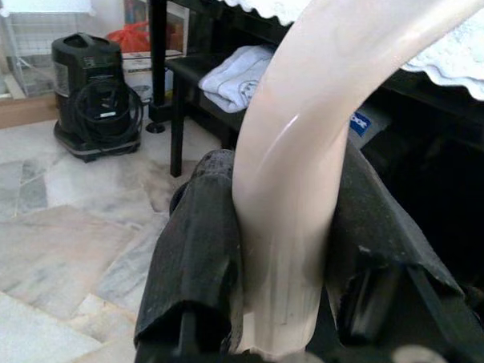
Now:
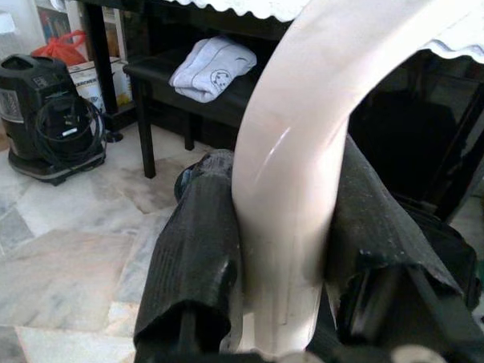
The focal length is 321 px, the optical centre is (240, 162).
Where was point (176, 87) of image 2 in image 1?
[205, 91]
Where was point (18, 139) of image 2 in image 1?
[62, 112]
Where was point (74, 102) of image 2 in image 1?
[117, 87]
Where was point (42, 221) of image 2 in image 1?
[60, 193]
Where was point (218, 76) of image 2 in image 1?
[248, 87]
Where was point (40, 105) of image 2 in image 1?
[84, 83]
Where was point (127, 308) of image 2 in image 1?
[101, 304]
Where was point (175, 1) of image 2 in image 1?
[223, 1]
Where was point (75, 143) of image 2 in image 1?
[111, 126]
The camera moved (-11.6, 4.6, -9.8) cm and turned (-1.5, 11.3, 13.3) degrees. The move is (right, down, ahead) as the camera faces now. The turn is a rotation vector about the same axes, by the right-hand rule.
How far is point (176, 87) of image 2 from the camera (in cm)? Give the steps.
Same point in image 1: (205, 91)
Lens distortion: small
With the camera's turn undone = (205, 91) rotated by (1.5, -11.3, -13.3) degrees = (121, 97)
Disparity in x = 121 - 176 = -55 px
Pixels from centre = 121 - 240 = -119 px
Depth = (focal length * move right - pixels from centre * move ahead) / disparity = (321 * (-11.6) - (-119) * (-9.8)) / (-55) = (-3723.6 - 1166.2) / (-55) = -4889.8 / (-55) = 88.9 cm
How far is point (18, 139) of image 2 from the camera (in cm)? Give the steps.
Same point in image 1: (62, 112)
Lens distortion: small
With the camera's turn undone = (62, 112) rotated by (1.5, -11.3, -13.3) degrees = (-42, 152)
Disparity in x = -42 - 18 = -60 px
Pixels from centre = -42 - 240 = -282 px
Depth = (focal length * move right - pixels from centre * move ahead) / disparity = (321 * (-11.6) - (-282) * (-9.8)) / (-60) = (-3723.6 - 2763.6) / (-60) = -6487.2 / (-60) = 108.1 cm
